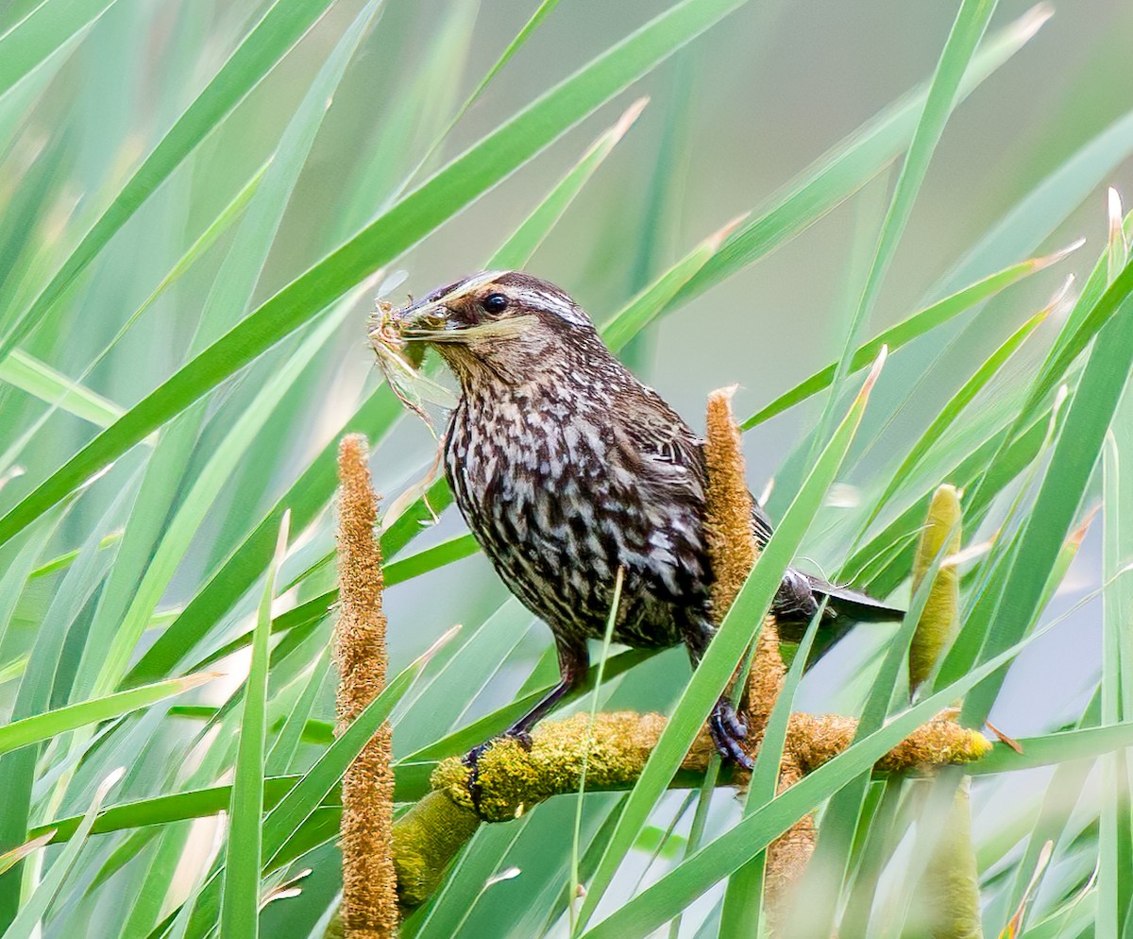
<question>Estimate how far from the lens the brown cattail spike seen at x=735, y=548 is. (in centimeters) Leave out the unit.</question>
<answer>54.6</answer>
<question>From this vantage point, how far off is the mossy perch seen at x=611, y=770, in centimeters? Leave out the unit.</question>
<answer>54.3</answer>
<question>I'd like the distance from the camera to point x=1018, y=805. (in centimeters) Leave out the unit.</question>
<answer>69.3</answer>
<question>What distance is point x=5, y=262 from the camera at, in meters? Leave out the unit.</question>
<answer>0.738</answer>
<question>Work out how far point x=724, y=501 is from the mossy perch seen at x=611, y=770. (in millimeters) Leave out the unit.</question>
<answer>73</answer>
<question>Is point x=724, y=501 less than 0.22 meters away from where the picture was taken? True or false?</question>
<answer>False.</answer>
